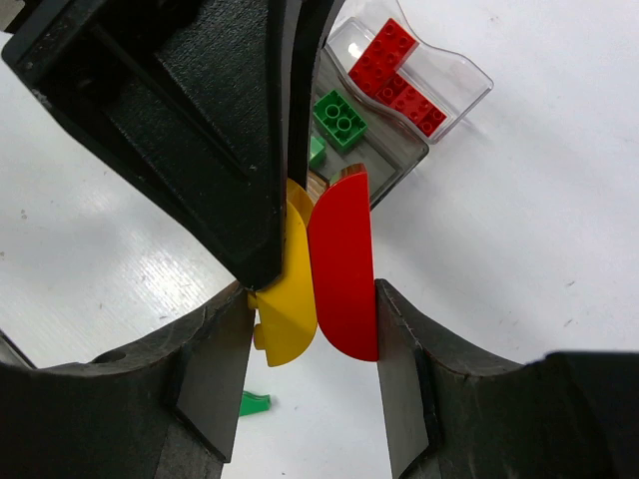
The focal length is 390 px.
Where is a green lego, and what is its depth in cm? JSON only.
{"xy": [320, 144], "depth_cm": 37.6}
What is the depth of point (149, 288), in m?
0.36
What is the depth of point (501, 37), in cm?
40.1
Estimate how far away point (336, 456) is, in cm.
35.0
